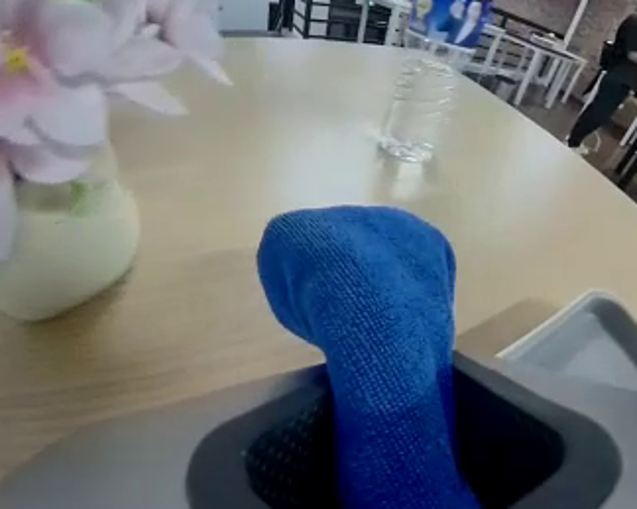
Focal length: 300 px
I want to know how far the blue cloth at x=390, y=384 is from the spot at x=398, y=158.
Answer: ~9.3in.
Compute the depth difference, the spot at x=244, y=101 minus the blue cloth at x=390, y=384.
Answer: ~9.8in.
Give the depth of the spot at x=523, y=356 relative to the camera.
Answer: ~5.1in.
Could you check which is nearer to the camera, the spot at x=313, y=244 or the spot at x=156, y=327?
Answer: The spot at x=313, y=244.
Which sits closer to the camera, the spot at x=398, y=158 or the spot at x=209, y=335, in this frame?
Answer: The spot at x=209, y=335.
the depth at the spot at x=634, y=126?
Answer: ~89.1in.
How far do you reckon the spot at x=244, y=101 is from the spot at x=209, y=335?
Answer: ~11.2in.
